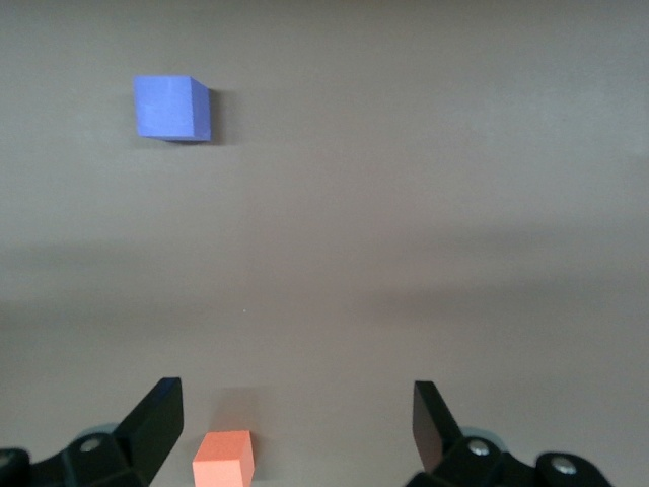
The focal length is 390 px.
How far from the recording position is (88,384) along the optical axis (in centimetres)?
52.9

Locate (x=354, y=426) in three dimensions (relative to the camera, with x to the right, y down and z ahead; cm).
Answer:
(3.8, 25.1, 54.0)

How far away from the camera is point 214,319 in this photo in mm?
511

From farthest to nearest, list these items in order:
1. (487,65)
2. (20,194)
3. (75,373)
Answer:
1. (75,373)
2. (20,194)
3. (487,65)

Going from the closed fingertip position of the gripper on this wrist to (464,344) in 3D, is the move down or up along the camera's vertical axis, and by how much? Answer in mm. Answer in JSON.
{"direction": "down", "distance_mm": 71}

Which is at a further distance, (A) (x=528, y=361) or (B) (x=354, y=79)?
(A) (x=528, y=361)

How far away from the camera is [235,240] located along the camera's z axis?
491 mm

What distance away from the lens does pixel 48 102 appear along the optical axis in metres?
0.46

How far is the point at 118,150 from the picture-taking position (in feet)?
1.54

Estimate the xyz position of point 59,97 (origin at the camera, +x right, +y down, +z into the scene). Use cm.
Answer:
(-31.7, -17.4, 46.0)

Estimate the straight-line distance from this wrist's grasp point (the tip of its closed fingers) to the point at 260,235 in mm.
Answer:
342

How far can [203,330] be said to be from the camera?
514 mm

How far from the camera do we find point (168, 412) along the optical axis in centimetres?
13.8

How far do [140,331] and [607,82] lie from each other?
652mm

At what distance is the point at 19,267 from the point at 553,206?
678mm

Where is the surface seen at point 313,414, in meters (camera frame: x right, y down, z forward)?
(-0.018, 0.232, 0.537)

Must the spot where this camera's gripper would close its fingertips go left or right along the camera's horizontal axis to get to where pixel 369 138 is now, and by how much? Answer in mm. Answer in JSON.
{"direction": "right", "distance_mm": 61}

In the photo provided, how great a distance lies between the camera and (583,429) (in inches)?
21.22

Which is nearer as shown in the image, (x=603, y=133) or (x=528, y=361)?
(x=603, y=133)

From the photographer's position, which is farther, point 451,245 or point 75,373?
point 75,373

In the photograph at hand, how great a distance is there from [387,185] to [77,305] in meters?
0.43

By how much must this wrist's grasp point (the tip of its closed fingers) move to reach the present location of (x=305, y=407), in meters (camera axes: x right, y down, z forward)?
(-0.018, 0.162, 0.371)

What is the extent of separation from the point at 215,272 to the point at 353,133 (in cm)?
24.3

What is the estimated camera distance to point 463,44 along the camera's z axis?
17.61 inches

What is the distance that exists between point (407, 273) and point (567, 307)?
21.6 cm

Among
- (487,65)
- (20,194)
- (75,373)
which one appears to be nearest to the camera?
(487,65)

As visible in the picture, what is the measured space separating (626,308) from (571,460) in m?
0.53
